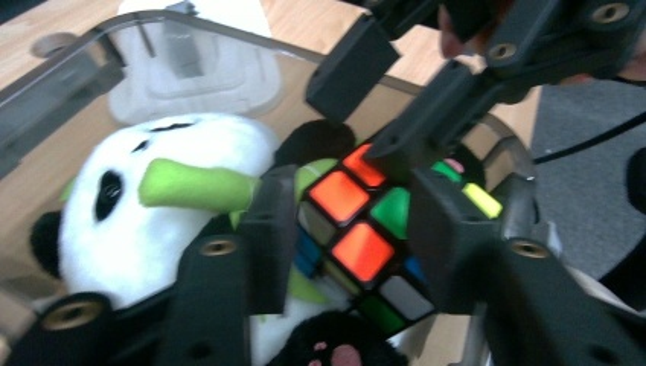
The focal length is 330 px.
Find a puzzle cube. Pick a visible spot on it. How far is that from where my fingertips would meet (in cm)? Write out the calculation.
Where the fingertips would meet: at (351, 205), depth ≈ 11.4 cm
Puzzle cube: at (366, 244), depth ≈ 11.3 cm
Forward = object depth − fingertip depth = 11.3 − 11.4 = -0.1 cm
Right of the fingertips ≈ 0.5 cm
Down from the fingertips ≈ 1.3 cm
Distance = √(forward² + right² + down²) = √((-0.1)² + 0.5² + 1.3²) = 1.4 cm
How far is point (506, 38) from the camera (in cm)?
8.8
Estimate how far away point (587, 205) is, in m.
1.006
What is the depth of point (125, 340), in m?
0.061
